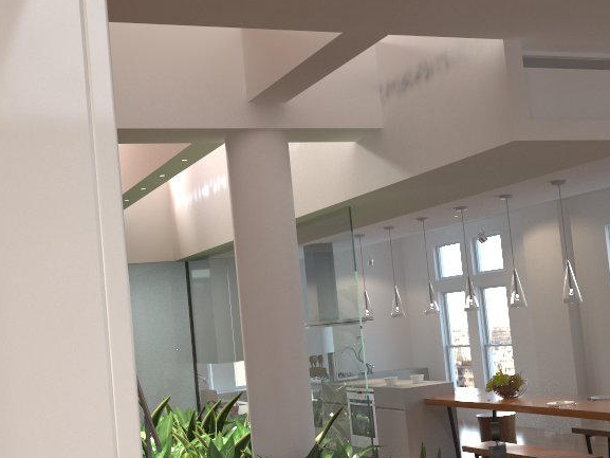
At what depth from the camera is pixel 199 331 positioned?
877 cm

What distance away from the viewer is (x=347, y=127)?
16.2 ft

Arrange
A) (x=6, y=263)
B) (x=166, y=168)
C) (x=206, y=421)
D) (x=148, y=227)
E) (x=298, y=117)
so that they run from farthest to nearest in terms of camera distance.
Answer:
(x=148, y=227), (x=206, y=421), (x=166, y=168), (x=298, y=117), (x=6, y=263)

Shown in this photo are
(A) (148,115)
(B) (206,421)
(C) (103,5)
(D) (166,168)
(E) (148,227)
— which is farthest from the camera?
(E) (148,227)

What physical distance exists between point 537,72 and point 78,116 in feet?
11.2

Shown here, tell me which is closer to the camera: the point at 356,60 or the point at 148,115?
the point at 148,115

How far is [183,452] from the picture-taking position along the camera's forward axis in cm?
649

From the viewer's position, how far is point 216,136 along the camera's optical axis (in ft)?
15.9

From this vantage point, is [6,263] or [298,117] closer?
[6,263]

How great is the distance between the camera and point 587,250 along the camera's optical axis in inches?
417

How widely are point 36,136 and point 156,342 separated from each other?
786 cm

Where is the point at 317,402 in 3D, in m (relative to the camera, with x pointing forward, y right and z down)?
(6.35, 0.09, 1.18)

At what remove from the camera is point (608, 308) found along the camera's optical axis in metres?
10.3

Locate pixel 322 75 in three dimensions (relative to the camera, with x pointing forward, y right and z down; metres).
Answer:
(4.34, 0.08, -0.71)

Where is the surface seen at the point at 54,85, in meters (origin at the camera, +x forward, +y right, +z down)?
(1.15, -0.31, -0.18)

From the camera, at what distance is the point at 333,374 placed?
6.10 metres

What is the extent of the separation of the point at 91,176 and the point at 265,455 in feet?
12.0

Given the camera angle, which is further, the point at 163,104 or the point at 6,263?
the point at 163,104

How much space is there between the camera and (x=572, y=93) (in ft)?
14.1

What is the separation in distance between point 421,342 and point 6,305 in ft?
43.4

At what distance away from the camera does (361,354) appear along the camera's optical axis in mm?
5719

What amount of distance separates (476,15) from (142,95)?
1697 mm

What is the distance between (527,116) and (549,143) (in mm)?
195
